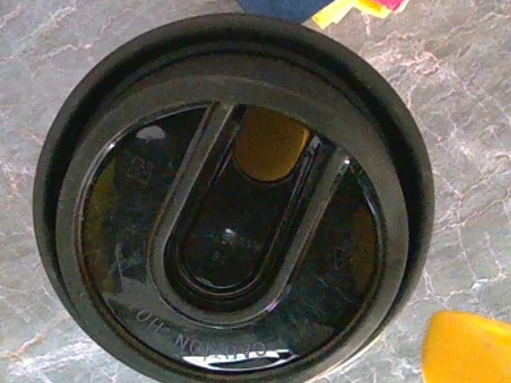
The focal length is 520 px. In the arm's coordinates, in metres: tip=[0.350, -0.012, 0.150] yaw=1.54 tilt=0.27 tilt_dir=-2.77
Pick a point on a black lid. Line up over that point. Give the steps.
Black lid: pixel (235, 240)
Spot straight below the gripper: (209, 295)
Gap right in the picture: about 0.005 m
Gap up in the picture: about 0.012 m
Picture right, in the arm's axes = (cos(yaw), sin(yaw)) = (cos(1.54), sin(1.54)) = (0.031, 1.000)
Picture up, in the arm's axes = (-sin(yaw), cos(yaw)) = (-1.000, 0.031)
Move = gap right * picture right + gap up * picture up = 0.005 * (0.031, 1.000) + 0.012 * (-1.000, 0.031) = (-0.012, 0.005) m
Target = tip + move = (0.350, -0.012) + (-0.012, 0.005) = (0.338, -0.007) m
Distance to move = sqrt((-0.012)^2 + 0.005^2) = 0.013 m
Lined up before moving (within 0.02 m)? 0.013 < 0.02, so yes
